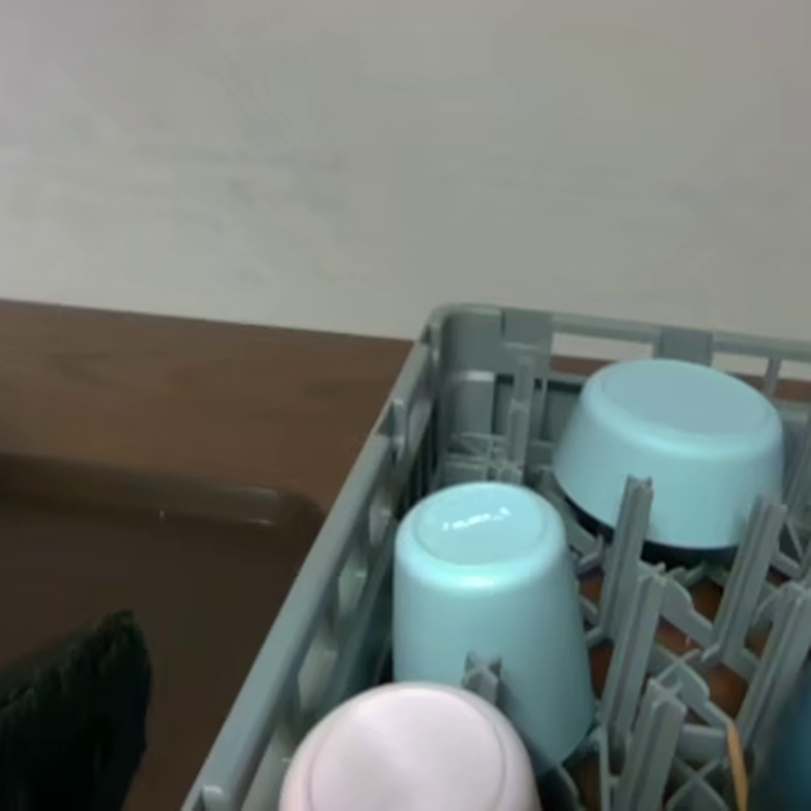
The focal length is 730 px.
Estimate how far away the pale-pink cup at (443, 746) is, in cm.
17.0
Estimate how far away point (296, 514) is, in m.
0.40
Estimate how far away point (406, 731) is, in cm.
17.4
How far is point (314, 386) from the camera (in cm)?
54.7
